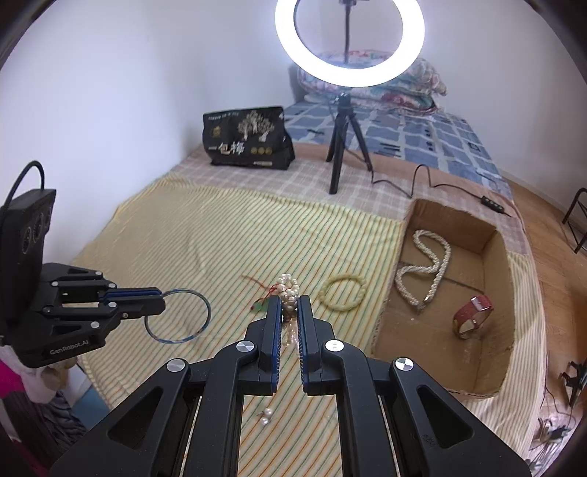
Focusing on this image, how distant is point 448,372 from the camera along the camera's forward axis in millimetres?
180

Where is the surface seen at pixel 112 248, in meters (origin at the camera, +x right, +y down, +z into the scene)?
(-0.390, 0.010, 0.388)

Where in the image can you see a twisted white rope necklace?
(426, 272)

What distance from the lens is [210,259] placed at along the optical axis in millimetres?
344

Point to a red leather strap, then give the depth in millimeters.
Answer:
(471, 316), 177 millimeters

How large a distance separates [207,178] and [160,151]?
208 millimetres

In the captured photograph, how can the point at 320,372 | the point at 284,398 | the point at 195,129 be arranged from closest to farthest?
the point at 320,372 < the point at 284,398 < the point at 195,129

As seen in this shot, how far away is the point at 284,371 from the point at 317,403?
0.173 feet

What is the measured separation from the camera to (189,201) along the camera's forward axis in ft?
1.50

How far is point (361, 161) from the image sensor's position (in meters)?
0.51

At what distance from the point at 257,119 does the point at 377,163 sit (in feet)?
0.99

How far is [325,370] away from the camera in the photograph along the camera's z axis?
0.07m

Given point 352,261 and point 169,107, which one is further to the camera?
point 169,107

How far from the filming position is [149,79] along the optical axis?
405 millimetres

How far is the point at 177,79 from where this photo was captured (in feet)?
1.57

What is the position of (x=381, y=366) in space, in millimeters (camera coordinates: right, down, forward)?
(34, 45, 70)

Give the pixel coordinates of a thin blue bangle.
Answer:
[178,316]

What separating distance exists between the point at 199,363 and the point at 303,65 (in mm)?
453

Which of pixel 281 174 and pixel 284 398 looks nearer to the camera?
pixel 284 398

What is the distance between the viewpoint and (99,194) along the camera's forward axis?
415mm
